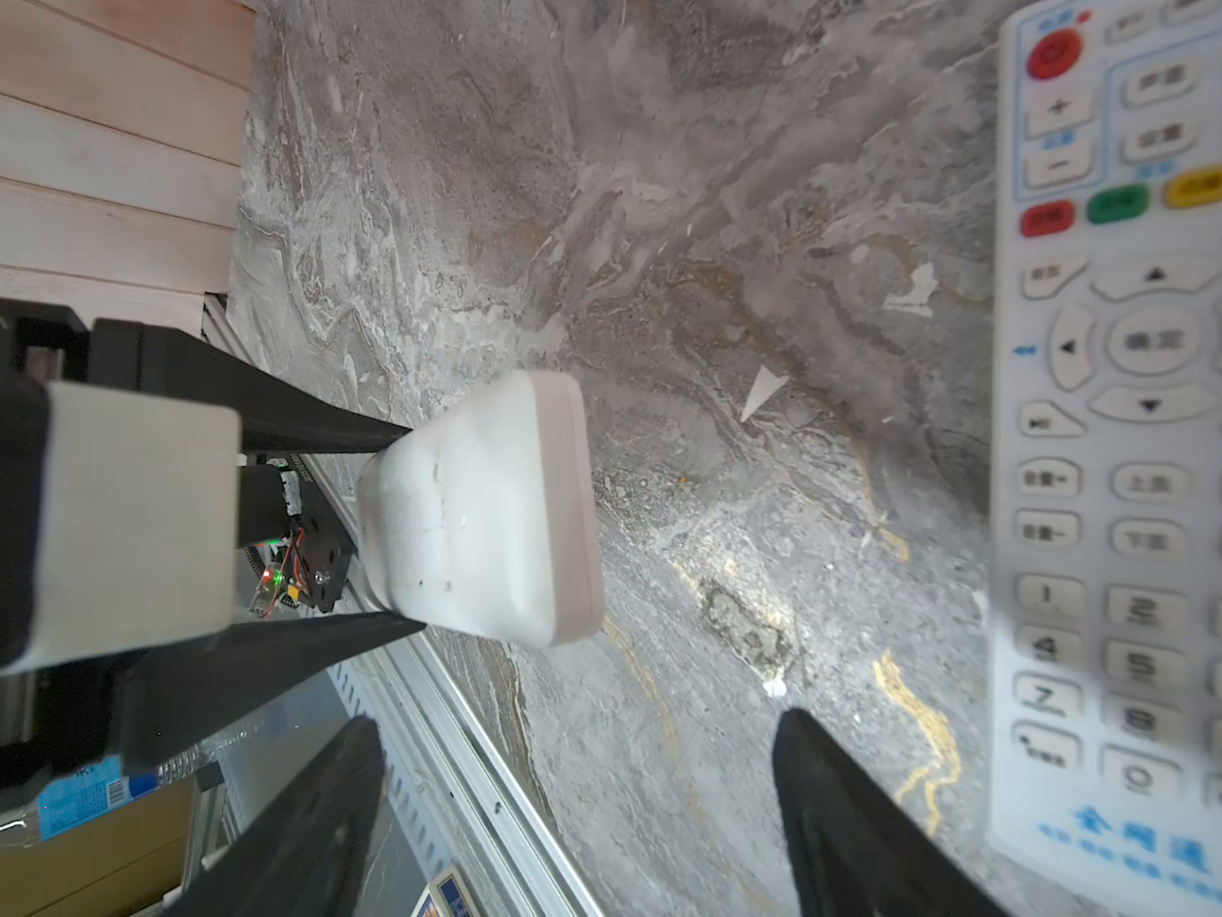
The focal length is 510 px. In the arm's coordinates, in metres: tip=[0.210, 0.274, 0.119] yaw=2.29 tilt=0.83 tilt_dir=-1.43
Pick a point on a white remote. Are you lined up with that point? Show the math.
White remote: pixel (1164, 628)
Going straight down, the gripper lands at: (778, 597)
Offset right in the image ≈ 0.083 m
Offset up in the image ≈ 0.018 m (as if seen from straight overhead; perspective puts the point's pixel below the landing spot)
Image right, in the arm's axes = (cos(yaw), sin(yaw)) = (cos(2.29), sin(2.29)) = (-0.659, 0.752)
Image up, in the arm's axes = (-sin(yaw), cos(yaw)) = (-0.752, -0.659)
Move = offset right × image right + offset up × image up = 0.083 × (-0.659, 0.752) + 0.018 × (-0.752, -0.659) = (-0.068, 0.051) m
New position = tip + move = (0.210, 0.274) + (-0.068, 0.051) = (0.142, 0.325) m
Distance to move = √((-0.068)² + 0.051²) = 0.085 m
Lined up (within 0.02 m)? 0.085 ≥ 0.02, so no
